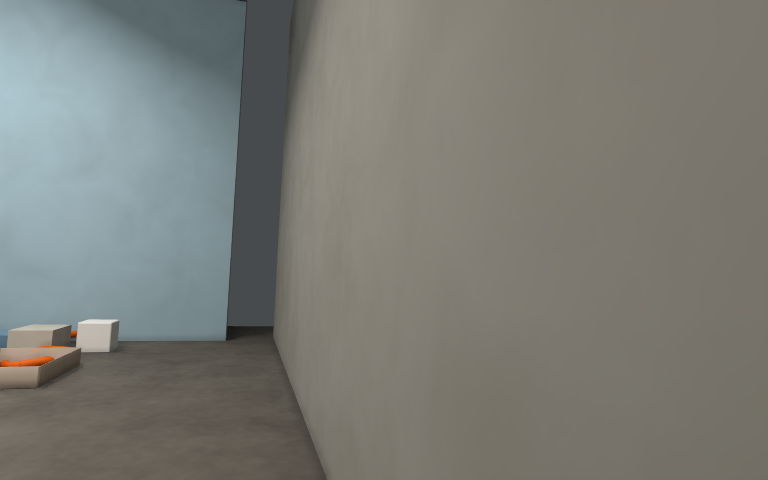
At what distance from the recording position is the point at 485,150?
452 millimetres

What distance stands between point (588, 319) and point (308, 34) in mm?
2280

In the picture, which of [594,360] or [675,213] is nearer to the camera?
[675,213]

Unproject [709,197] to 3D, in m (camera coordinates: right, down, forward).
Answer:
(0.161, -0.021, 0.228)

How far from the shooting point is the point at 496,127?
434 millimetres

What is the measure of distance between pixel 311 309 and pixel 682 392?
142.7 centimetres

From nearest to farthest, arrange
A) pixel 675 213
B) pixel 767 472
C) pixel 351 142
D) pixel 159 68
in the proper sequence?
1. pixel 767 472
2. pixel 675 213
3. pixel 351 142
4. pixel 159 68

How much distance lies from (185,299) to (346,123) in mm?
2633

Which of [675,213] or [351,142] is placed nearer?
[675,213]

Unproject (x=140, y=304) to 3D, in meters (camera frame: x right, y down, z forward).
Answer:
(-1.710, 0.453, 3.231)

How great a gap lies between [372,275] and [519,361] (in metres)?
0.480

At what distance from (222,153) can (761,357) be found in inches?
141.78

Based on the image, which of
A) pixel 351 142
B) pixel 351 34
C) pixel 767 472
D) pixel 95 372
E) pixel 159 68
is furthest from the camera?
pixel 159 68

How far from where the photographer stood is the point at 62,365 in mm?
2135

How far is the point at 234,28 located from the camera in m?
3.540

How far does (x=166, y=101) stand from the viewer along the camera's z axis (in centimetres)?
336.7

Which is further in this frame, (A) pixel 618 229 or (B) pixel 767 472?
(A) pixel 618 229

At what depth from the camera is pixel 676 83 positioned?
24.9cm

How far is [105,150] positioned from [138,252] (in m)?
0.751

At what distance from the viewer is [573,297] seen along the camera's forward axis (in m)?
0.318

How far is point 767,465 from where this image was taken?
196 millimetres

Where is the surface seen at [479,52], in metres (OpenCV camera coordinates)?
(0.099, -0.194, 0.477)

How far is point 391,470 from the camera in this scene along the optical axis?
67.2 centimetres
